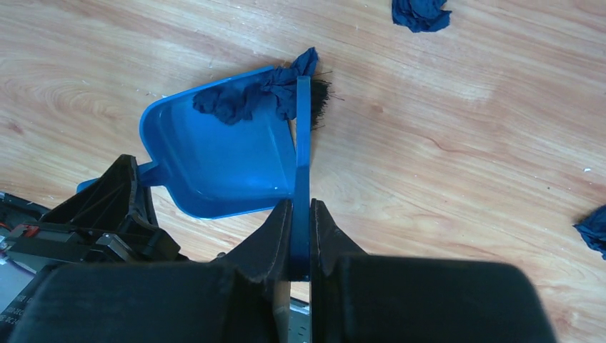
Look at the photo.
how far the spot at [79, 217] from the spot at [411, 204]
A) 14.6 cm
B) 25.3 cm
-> B
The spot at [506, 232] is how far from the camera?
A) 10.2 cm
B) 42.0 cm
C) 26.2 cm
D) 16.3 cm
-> C
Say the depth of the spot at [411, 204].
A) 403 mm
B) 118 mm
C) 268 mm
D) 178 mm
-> C
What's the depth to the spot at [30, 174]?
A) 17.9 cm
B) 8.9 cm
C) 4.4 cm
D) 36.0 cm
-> D
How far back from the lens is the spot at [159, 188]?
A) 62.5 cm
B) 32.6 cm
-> B
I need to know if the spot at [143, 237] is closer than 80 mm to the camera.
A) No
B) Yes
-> A
